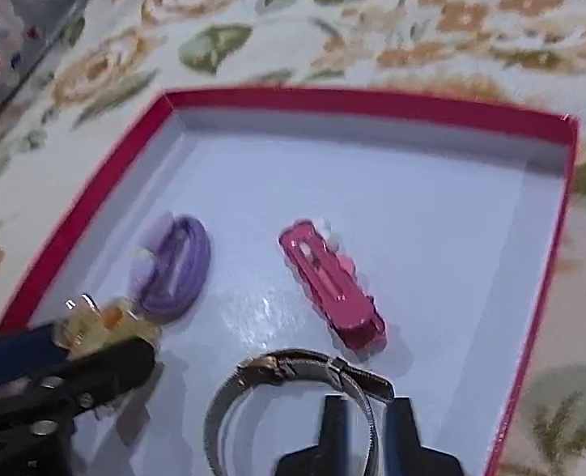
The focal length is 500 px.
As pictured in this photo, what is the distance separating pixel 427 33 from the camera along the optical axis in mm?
277

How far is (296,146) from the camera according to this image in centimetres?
23.6

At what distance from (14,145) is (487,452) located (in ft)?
1.71

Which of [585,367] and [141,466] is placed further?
[141,466]

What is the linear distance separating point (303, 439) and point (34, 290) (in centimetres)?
15.2

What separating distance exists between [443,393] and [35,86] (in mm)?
597

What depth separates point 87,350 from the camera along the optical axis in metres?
0.18

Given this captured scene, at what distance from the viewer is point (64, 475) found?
109 millimetres

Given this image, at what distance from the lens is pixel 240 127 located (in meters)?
0.26

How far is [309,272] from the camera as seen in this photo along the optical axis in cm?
17.8

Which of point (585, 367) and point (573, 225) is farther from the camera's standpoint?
point (573, 225)

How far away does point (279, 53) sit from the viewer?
33.1cm

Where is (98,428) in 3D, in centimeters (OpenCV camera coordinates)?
(-8.3, 7.6, 18.5)

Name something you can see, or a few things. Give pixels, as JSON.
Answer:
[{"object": "watch band", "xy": [296, 415]}, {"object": "tray", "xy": [531, 305]}]

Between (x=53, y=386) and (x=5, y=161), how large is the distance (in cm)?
41.2

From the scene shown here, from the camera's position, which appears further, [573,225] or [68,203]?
[68,203]

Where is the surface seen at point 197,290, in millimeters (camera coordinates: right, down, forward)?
(-40, 21, 207)

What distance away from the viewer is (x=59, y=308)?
230mm
